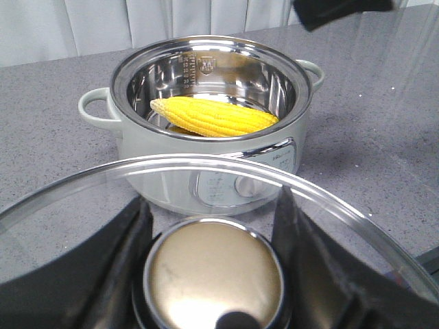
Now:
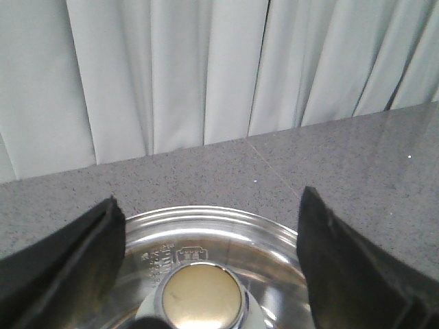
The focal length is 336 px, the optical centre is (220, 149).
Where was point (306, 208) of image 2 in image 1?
on the gripper
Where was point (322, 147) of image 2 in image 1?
[302, 38]
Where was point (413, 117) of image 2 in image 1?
[381, 18]
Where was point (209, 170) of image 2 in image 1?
hidden
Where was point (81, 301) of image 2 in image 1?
on the gripper
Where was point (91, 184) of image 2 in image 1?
hidden
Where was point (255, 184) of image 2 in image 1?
hidden
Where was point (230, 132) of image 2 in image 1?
[230, 27]
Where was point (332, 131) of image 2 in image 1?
hidden
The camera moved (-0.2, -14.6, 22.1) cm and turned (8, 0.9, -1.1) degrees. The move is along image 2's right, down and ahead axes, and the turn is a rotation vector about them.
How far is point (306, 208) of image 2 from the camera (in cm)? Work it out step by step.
Same point in image 1: it moves with the camera, so can't triangulate
Estimated depth ≈ 10.6 cm
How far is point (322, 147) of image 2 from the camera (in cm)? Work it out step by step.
Same point in image 1: (302, 38)
Lens distortion: small
With the camera's turn undone = (302, 38) rotated by (-8, -0.9, 1.1) degrees = (295, 90)
Shift in y = 90 − 147 = -57 px
Pixels from centre = 90 − 149 = -59 px
Depth = (focal length × move down − pixels from centre × move ahead) ÷ shift = (336 × (-14.6) − (-59) × 22.1) ÷ (-57) = (-4905.6 − (-1303.9)) ÷ (-57) = -3601.7 ÷ (-57) = 63.2 cm
